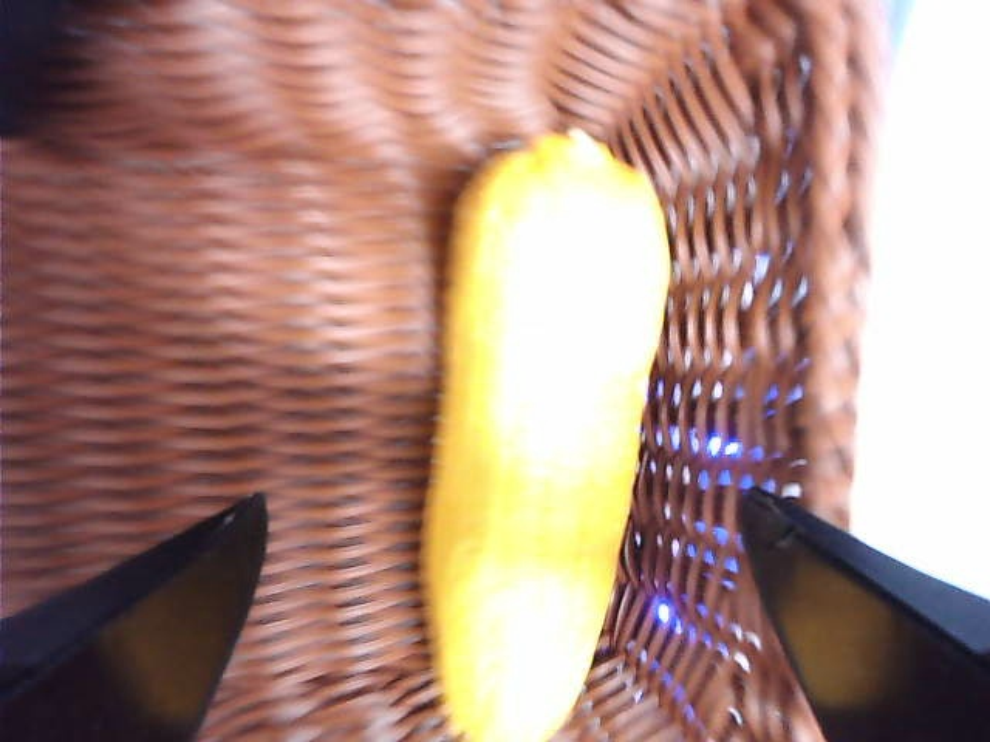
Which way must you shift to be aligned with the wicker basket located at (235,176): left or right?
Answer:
left
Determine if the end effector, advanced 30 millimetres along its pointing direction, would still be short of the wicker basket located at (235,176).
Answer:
yes
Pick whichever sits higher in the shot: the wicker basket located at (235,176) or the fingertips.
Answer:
the wicker basket located at (235,176)
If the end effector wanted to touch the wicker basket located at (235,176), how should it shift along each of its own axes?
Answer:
74 millimetres left, 54 millimetres up, 84 millimetres forward
